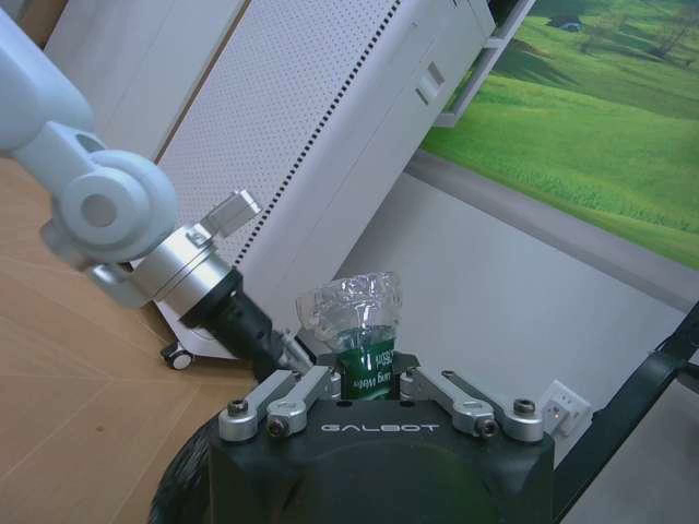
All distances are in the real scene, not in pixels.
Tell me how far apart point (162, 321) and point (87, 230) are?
2.729ft

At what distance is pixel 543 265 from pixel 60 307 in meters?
1.090

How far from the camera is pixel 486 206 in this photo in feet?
3.722

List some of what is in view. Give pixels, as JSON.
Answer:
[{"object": "green bottle", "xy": [360, 329]}]

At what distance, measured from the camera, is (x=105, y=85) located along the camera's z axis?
156.2cm

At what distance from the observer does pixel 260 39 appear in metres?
1.067

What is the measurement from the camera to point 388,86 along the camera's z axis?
2.922 ft

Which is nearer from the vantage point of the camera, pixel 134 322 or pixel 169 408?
pixel 169 408

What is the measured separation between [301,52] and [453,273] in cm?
65.9

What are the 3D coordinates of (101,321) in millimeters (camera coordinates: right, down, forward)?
(-542, 124, 943)

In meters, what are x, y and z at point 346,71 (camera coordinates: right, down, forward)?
(0.004, -0.392, 0.856)

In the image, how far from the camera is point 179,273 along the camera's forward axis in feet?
1.159

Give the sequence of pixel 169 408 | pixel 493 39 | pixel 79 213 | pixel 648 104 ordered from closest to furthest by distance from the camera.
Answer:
pixel 79 213, pixel 169 408, pixel 648 104, pixel 493 39

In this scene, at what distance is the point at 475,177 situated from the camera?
117.4 centimetres

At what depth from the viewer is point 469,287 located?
1108 millimetres

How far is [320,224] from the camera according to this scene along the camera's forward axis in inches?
38.30

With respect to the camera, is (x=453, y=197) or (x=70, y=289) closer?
(x=70, y=289)

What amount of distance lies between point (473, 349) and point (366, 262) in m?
0.420
